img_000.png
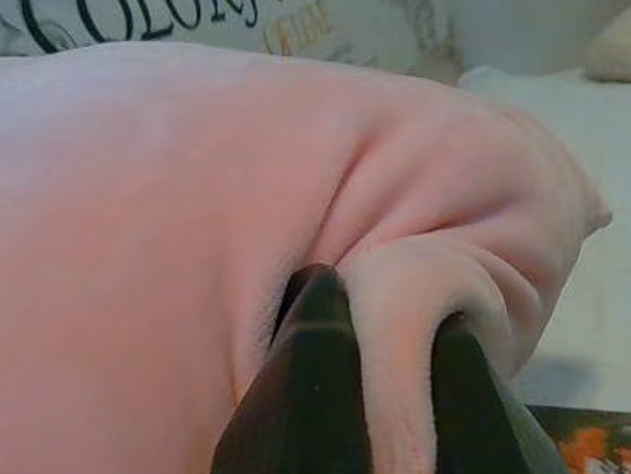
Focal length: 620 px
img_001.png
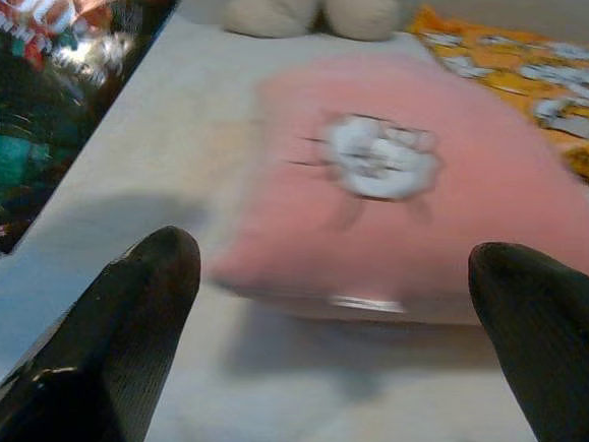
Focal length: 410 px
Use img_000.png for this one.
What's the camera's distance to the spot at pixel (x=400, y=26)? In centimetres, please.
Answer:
Approximately 102.7 centimeters
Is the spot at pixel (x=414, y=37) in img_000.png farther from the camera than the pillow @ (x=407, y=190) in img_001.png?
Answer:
Yes
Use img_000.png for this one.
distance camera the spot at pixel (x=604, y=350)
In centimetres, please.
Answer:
Approximately 43.4 centimeters
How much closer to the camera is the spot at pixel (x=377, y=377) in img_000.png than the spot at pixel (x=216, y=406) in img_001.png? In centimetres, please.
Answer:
20.2 centimeters
